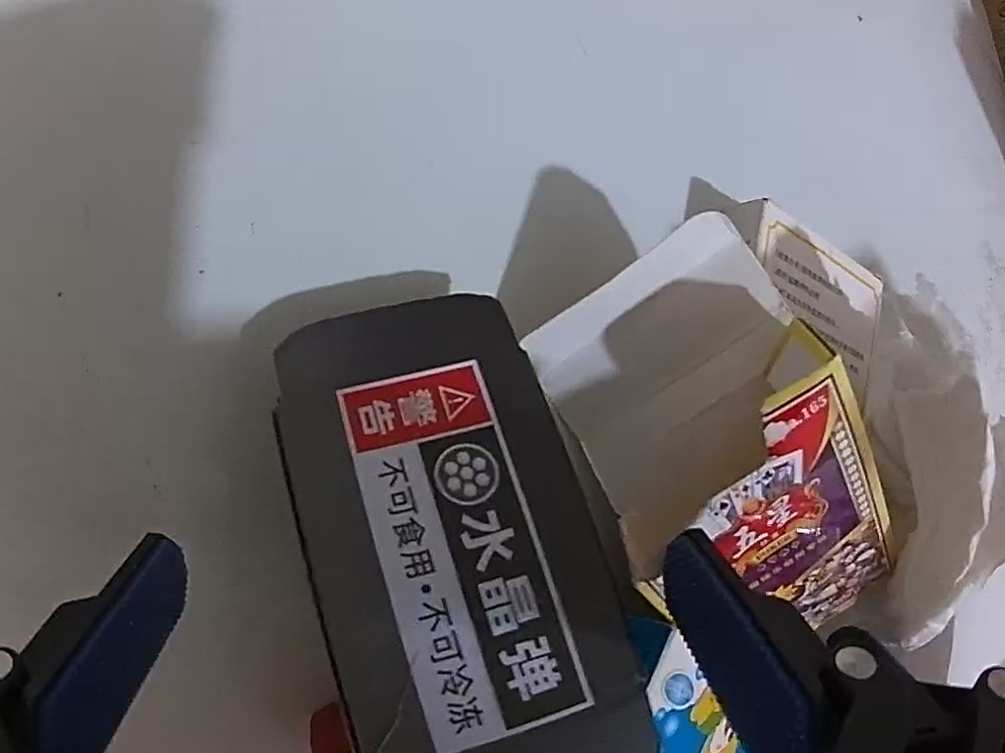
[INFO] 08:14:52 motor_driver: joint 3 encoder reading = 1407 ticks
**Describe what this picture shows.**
A gripper's two dark fingers reach toward a black box with Chinese writing, which lies on a pale surface beside some crumpled, opened packaging.

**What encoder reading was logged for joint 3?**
The logged encoder reading for joint 3 was 1407 ticks.

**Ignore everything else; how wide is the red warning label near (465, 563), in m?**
0.027

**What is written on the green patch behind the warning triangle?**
The patch is red, not green, and reads 警告.

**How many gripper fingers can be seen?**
Two gripper fingers can be seen.

